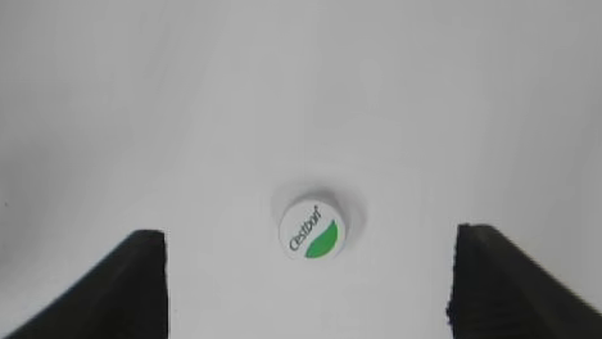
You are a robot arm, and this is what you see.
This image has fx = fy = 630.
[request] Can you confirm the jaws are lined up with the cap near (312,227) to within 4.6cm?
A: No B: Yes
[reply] A
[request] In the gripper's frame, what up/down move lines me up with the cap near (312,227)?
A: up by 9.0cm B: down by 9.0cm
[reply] B
